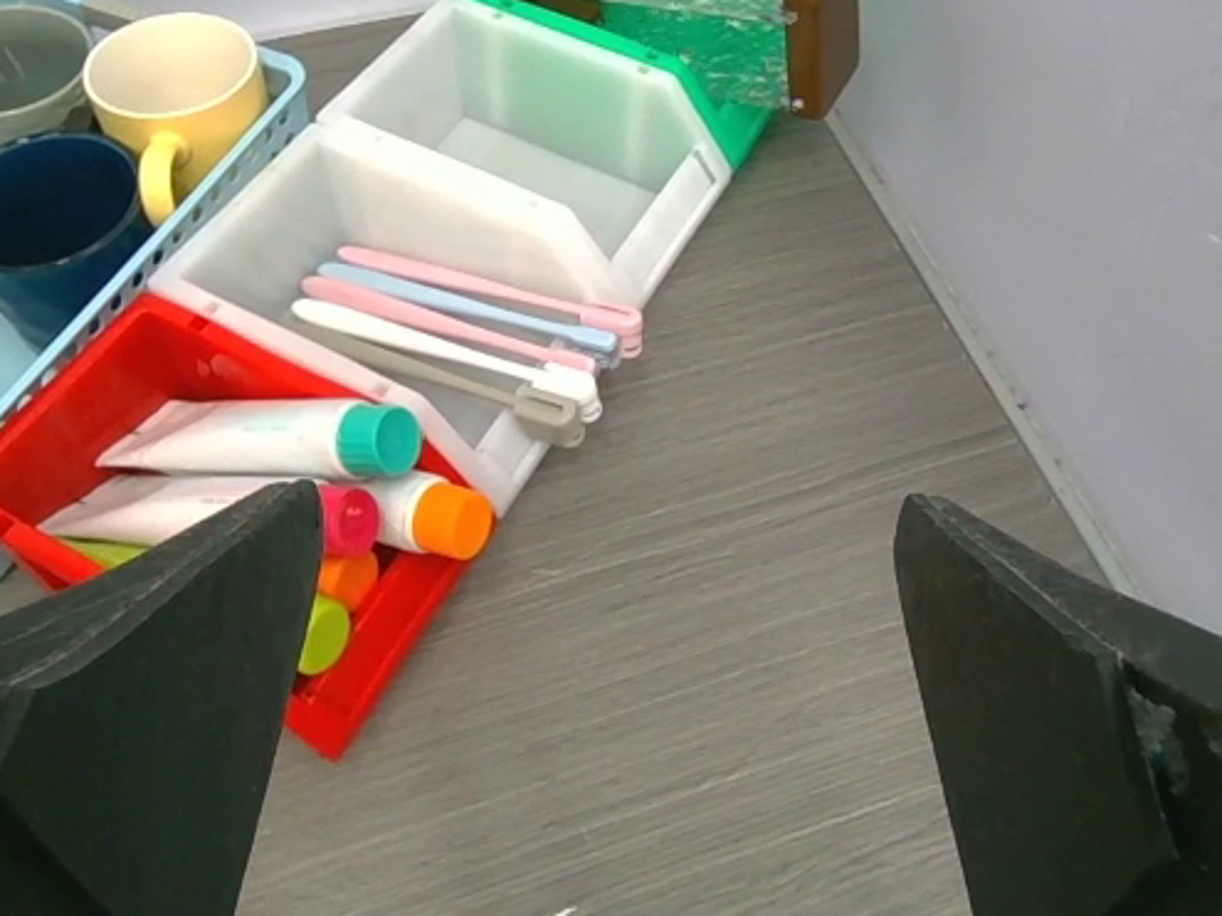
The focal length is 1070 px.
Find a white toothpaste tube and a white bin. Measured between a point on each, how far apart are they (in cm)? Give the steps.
White toothpaste tube: pixel (327, 440), depth ≈ 40.0 cm
White bin: pixel (551, 114), depth ≈ 60.3 cm
Difference in the image plane ≈ 18.9 cm
Depth difference = 60.3 − 40.0 = 20.3 cm
Total distance = √(difference in the image plane² + depth difference²) = √(18.9² + 20.3²) = 27.7 cm
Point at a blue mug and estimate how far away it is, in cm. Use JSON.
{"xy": [43, 230], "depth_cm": 51.9}
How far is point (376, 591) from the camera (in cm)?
42.4
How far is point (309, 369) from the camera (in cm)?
44.4
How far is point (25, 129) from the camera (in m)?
0.518
